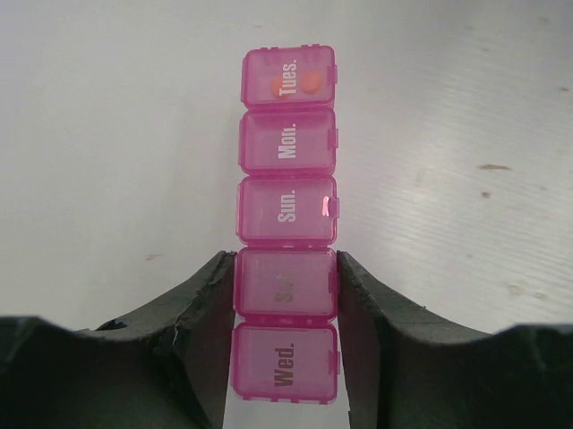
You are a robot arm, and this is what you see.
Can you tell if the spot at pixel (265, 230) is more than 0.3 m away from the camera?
No
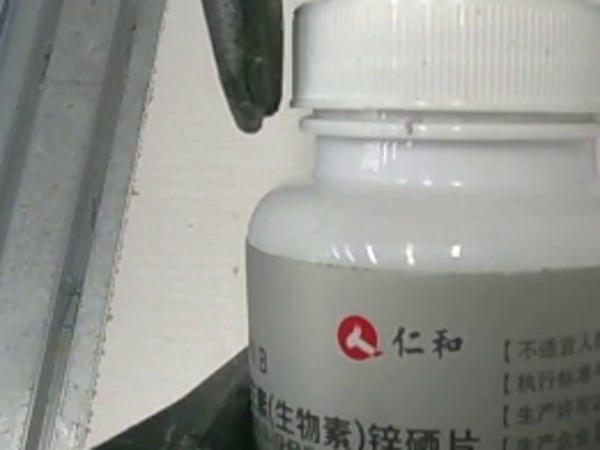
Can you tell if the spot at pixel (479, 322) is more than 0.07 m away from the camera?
Yes
